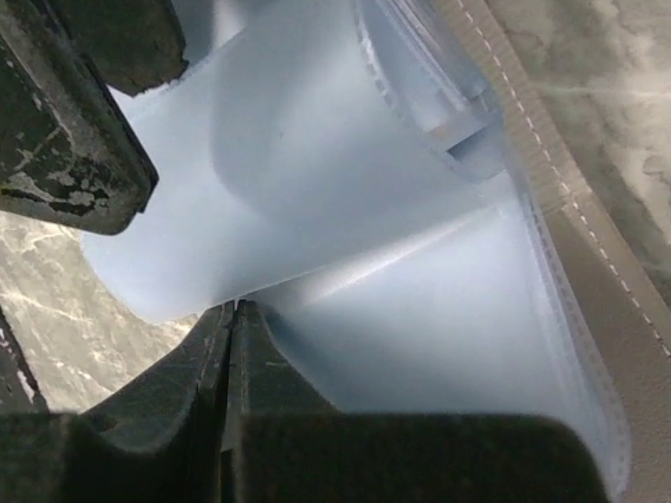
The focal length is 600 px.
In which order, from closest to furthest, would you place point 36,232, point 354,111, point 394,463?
point 394,463, point 354,111, point 36,232

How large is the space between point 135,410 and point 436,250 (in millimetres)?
62

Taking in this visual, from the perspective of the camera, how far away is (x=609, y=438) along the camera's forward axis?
4.59 inches

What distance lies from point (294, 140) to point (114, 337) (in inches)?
4.99

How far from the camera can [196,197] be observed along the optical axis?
0.114 m

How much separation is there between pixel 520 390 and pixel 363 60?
0.221 ft

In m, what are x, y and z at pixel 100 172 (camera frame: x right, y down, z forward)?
(-0.030, -0.010, 0.074)

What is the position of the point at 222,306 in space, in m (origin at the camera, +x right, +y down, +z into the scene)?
(-0.026, 0.012, 0.133)

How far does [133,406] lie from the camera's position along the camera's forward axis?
7.8cm

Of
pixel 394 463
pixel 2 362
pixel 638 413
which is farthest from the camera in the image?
pixel 2 362

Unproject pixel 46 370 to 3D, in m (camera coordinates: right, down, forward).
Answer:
(-0.116, 0.048, 0.230)

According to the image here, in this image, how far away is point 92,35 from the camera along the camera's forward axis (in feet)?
0.330

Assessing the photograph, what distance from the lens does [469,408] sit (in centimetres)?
12.4

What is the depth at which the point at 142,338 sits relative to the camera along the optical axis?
0.189 metres

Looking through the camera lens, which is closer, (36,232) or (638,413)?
(638,413)

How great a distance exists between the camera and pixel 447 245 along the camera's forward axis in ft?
0.370

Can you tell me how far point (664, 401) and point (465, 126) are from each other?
0.201 feet

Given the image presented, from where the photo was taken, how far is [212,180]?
11.1cm

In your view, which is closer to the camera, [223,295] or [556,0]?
[556,0]

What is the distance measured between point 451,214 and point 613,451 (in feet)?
0.175

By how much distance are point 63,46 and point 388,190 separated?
5.8cm

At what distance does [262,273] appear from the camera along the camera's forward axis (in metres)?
0.124

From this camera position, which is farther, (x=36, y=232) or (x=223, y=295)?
(x=36, y=232)
